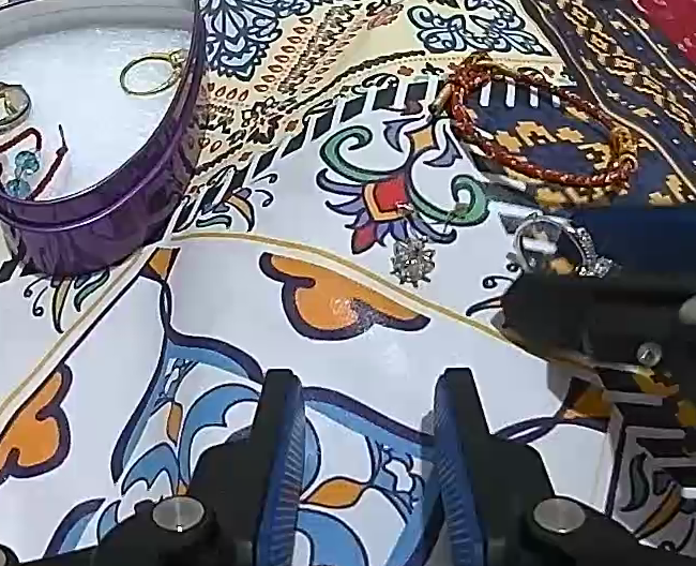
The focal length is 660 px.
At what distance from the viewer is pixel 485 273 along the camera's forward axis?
0.529ft

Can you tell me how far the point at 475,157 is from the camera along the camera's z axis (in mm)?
180

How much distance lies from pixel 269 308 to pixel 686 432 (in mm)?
101

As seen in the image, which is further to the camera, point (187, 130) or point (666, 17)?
point (666, 17)

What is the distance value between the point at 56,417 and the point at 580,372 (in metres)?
0.129

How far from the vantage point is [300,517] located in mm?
120

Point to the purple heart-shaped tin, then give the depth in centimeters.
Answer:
(72,135), 18.3 centimeters

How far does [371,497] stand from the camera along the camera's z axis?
0.407 feet

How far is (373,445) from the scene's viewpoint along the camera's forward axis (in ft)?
0.433

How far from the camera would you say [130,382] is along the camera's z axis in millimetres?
164

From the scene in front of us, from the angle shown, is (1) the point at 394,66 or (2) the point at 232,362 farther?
(1) the point at 394,66

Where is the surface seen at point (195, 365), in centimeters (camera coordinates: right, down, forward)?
(-3.5, 1.9, 14.8)

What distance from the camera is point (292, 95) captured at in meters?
0.214

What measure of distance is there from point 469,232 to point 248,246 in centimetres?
5.7

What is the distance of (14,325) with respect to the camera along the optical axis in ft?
0.566

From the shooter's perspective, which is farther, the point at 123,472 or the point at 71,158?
the point at 71,158

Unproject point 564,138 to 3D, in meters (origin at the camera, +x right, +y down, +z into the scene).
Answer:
(0.068, -0.045, 0.196)

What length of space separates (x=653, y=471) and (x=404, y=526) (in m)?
0.055
